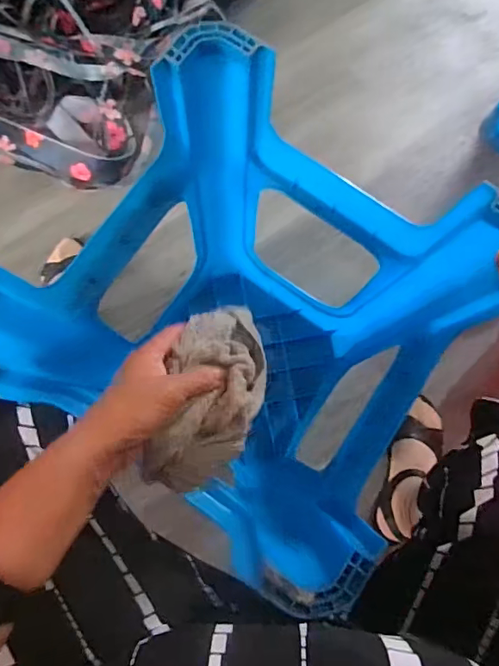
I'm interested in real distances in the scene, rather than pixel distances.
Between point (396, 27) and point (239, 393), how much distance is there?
0.962 metres

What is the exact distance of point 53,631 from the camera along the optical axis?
38.9cm

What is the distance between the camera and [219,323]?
0.442 meters

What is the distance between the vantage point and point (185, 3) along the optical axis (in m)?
0.894

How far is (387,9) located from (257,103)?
0.699m

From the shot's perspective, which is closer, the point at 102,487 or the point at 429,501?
the point at 102,487

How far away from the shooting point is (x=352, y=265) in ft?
3.514

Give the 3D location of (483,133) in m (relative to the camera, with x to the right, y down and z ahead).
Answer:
(0.467, -0.399, 1.010)

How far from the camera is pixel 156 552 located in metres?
0.440

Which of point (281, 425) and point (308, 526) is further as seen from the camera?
point (281, 425)

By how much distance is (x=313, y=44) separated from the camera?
0.979 m

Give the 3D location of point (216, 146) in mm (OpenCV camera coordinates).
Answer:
(-39, -224, 607)

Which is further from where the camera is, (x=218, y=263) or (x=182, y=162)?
(x=218, y=263)

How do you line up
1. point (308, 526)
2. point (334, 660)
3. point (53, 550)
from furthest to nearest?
point (308, 526), point (53, 550), point (334, 660)

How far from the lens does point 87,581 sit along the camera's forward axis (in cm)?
40.8

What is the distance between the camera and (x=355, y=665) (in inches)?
10.92

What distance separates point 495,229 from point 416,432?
449mm

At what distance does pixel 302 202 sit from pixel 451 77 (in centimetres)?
60.4

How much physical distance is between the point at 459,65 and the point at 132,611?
1087 mm

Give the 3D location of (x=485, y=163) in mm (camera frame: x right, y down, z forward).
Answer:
(477, -344, 1025)

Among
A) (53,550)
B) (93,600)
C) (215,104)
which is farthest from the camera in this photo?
(215,104)

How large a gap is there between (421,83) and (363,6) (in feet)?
0.664

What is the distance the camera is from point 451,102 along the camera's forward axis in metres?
0.994
